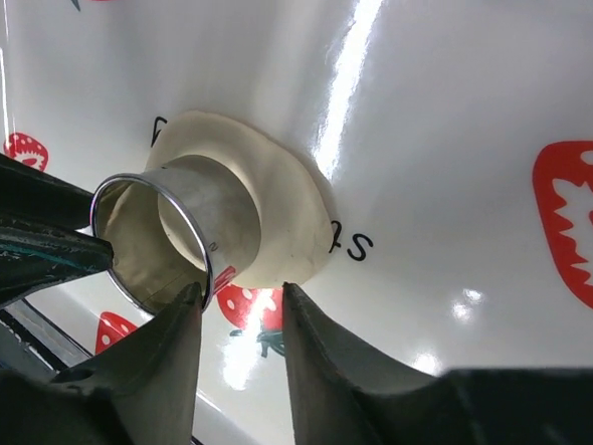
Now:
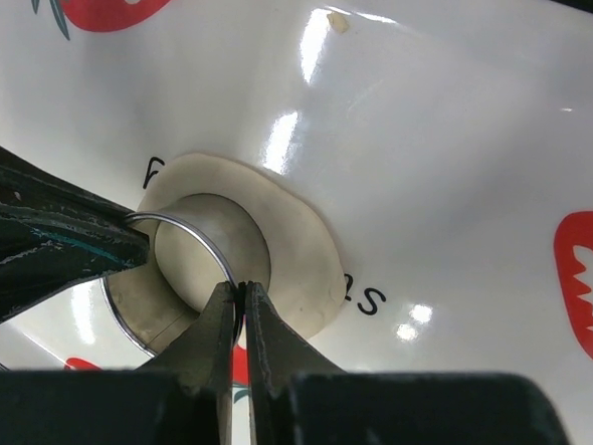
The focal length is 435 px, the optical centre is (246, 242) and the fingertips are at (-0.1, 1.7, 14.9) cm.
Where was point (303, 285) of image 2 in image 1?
[292, 233]
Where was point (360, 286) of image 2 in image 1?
[348, 232]
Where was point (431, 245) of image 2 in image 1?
[414, 187]
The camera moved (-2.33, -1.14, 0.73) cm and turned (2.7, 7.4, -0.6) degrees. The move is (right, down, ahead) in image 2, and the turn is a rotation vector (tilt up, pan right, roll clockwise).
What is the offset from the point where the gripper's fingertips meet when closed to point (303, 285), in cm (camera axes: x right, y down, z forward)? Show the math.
Same point in image 1: (292, 233)
Lens distortion: small
With the camera's turn undone = (292, 233) rotated by (-2.7, -7.4, 0.6) degrees = (236, 254)
Disparity in x = 236 − 303 = -67 px
Pixels from centre = 236 − 246 = -10 px
Depth = (focal length × move right − pixels from centre × move ahead) ÷ disparity = (435 × (-2.33) − (-10) × 0.73) ÷ (-67) = (-1013.55 − (-7.3)) ÷ (-67) = -1006.25 ÷ (-67) = 15.0 cm
Right of the camera = (x − centre x) × depth ÷ focal length = (303 − 246) × 15.0 ÷ 435 = 2.0 cm
Down from the camera = (y − centre y) × depth ÷ focal length = (285 − 242) × 15.0 ÷ 435 = 1.5 cm
Offset = (right, down, depth) − fingertips = (2.0, 1.5, 15.0) − (-0.1, 1.7, 14.9) = (2.1, -0.2, 0.1) cm
If I closed now, would that point be between the fingertips? maybe
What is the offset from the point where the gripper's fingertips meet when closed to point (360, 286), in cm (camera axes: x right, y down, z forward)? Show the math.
Same point in image 1: (348, 232)
Lens distortion: small
With the camera's turn undone = (348, 232) rotated by (-2.7, -7.4, 0.6) degrees = (290, 253)
Disparity in x = 290 − 360 = -70 px
Pixels from centre = 290 − 246 = 44 px
Depth = (focal length × move right − pixels from centre × move ahead) ÷ disparity = (435 × (-2.33) − 44 × 0.73) ÷ (-70) = (-1013.55 − 32.12) ÷ (-70) = -1045.67 ÷ (-70) = 14.9 cm
Right of the camera = (x − centre x) × depth ÷ focal length = (360 − 246) × 14.9 ÷ 435 = 3.9 cm
Down from the camera = (y − centre y) × depth ÷ focal length = (286 − 242) × 14.9 ÷ 435 = 1.5 cm
Offset = (right, down, depth) − fingertips = (3.9, 1.5, 14.9) − (-0.1, 1.7, 14.9) = (4.0, -0.2, 0.0) cm
If I closed now, would that point be between the fingertips? maybe
